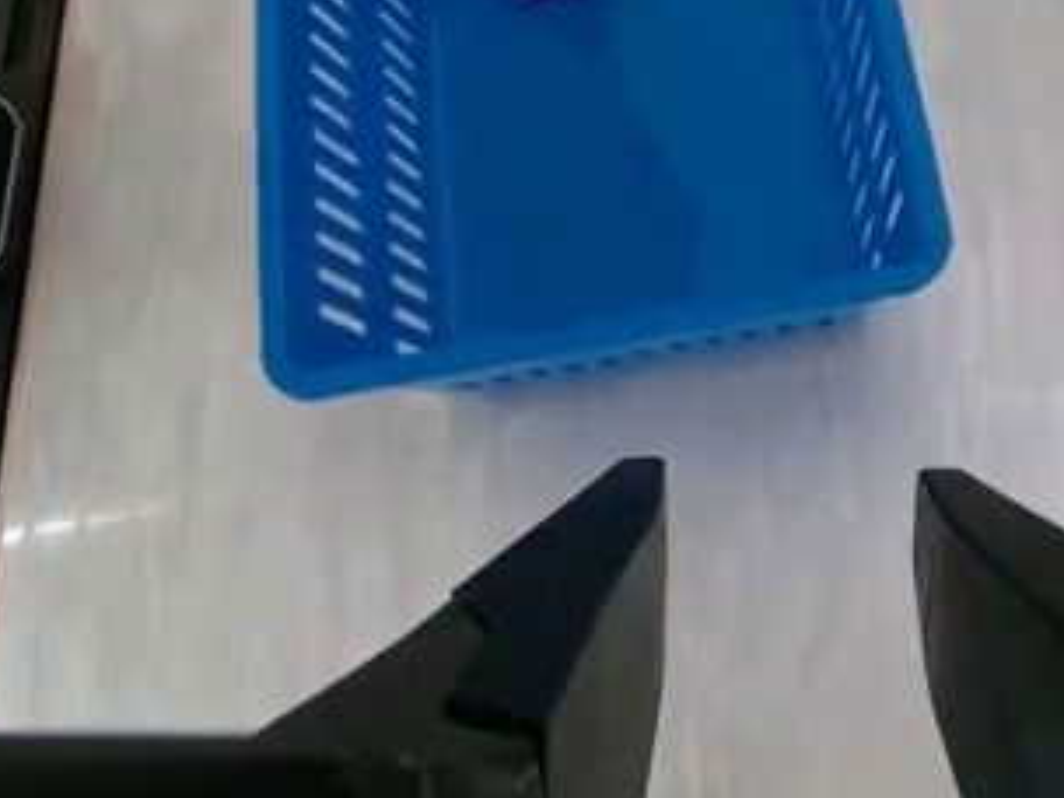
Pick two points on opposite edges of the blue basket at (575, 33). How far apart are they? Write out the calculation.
Actual size: about 11.7 cm
Edges: (257, 42), (908, 42)
Size in the image = 908 - 257 = 651 px
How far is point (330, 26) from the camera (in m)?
0.225
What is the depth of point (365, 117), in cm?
23.0
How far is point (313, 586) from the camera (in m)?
0.229
